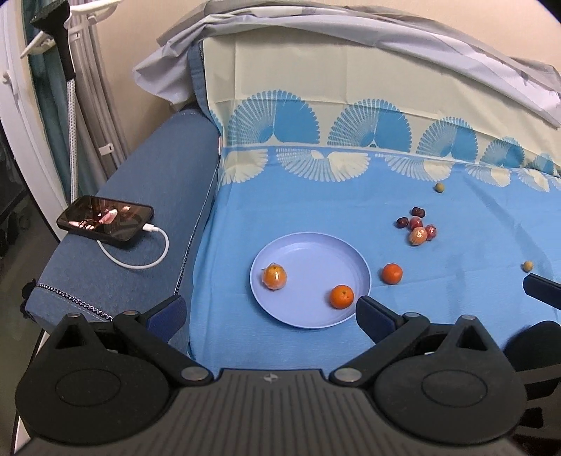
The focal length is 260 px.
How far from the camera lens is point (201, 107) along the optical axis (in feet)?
2.197

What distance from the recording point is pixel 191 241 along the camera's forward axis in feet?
1.544

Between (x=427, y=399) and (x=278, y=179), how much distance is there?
26.07 inches

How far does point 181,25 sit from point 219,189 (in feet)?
1.653

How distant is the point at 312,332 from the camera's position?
367 mm

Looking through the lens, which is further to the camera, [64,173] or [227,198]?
[64,173]

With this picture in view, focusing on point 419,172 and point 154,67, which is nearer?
point 154,67

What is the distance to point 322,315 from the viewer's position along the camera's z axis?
0.384m

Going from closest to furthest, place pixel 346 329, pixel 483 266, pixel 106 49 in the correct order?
1. pixel 346 329
2. pixel 483 266
3. pixel 106 49

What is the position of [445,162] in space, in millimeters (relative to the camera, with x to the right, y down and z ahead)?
(547, -231, 674)

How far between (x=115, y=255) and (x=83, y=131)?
678mm

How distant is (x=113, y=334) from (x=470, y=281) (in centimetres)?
55.0

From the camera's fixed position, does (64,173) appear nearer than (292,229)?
No

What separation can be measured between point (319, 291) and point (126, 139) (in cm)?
100.9

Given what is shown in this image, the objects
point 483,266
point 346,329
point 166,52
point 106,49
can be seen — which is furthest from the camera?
point 106,49

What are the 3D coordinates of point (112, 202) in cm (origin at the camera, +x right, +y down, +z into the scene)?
(-24.6, -4.9, 34.3)

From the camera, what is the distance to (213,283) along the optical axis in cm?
43.4

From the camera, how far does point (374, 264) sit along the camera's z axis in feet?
1.498

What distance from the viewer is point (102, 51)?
66.7cm

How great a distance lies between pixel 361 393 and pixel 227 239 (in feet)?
1.572

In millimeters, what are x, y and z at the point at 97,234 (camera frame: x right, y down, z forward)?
(-234, -1, 293)

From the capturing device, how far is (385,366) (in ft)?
0.208

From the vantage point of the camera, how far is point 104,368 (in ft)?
0.175
